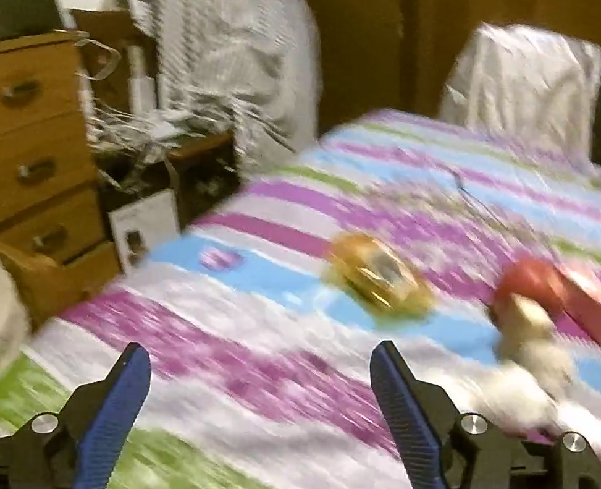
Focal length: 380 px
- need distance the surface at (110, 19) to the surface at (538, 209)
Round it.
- 1.49 m
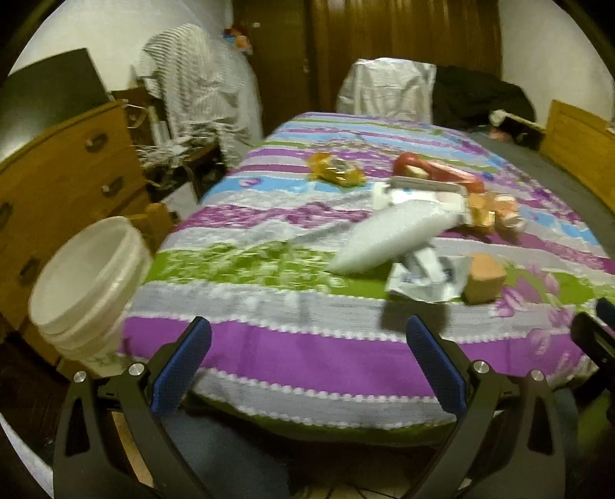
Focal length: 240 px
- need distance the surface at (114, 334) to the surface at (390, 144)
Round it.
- 0.80 m
